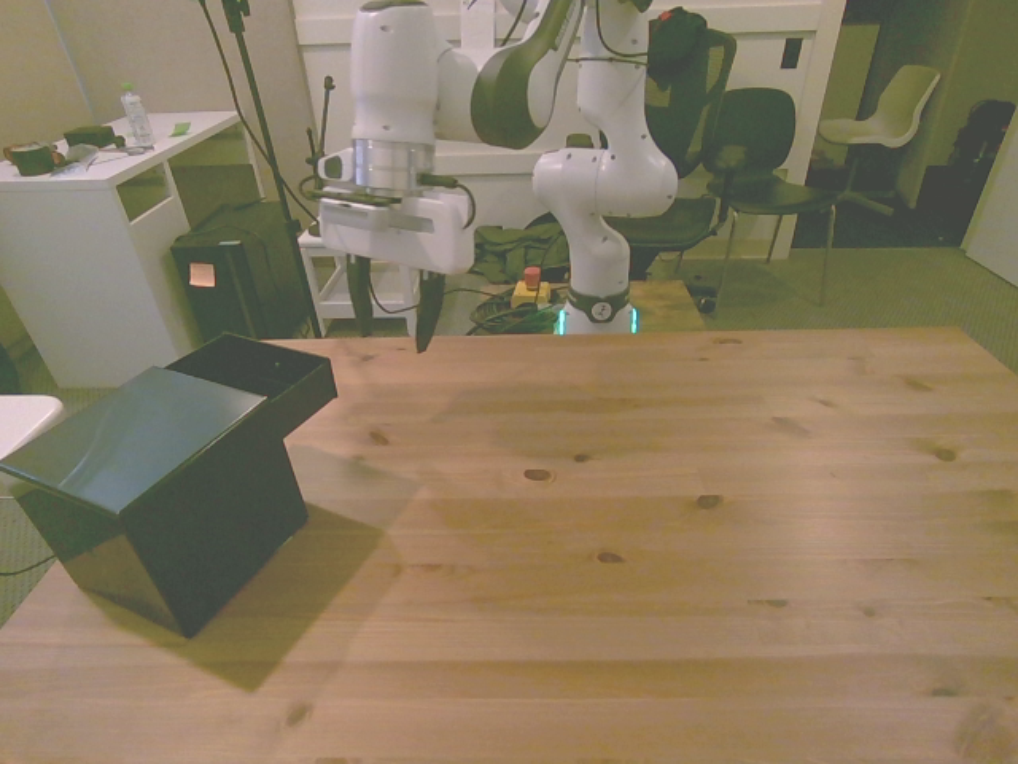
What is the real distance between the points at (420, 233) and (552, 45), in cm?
24.5
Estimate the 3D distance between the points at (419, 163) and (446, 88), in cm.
9.0
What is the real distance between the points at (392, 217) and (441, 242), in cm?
7.0
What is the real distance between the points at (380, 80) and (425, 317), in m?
0.24
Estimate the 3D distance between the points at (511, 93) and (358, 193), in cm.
19.1
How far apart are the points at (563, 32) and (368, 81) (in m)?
0.24
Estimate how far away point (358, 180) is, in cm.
64.1
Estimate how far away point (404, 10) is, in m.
0.58
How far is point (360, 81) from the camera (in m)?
0.60
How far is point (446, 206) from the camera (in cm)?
62.1
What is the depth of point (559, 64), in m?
0.69
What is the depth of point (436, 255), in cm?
64.3
